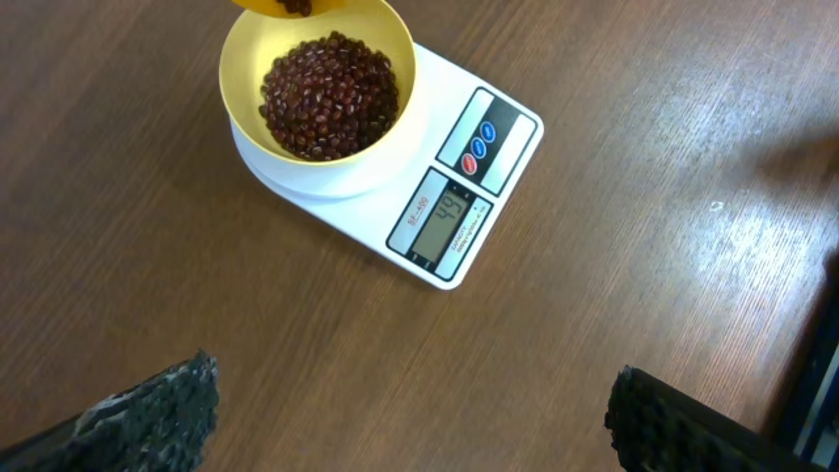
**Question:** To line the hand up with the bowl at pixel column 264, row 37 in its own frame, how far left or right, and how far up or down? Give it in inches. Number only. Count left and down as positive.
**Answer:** [+4.0, -2.7]

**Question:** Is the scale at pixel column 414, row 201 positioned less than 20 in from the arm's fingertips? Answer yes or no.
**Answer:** yes

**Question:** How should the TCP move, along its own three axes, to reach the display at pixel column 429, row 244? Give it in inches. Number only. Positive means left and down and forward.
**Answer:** [-0.3, +2.7, +8.1]

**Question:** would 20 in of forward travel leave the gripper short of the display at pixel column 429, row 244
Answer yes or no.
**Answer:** no

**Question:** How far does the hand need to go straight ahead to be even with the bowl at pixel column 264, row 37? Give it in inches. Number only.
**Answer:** 9.3

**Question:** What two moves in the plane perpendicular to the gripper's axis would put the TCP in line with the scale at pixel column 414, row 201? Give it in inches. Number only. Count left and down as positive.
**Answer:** [+0.1, +1.6]

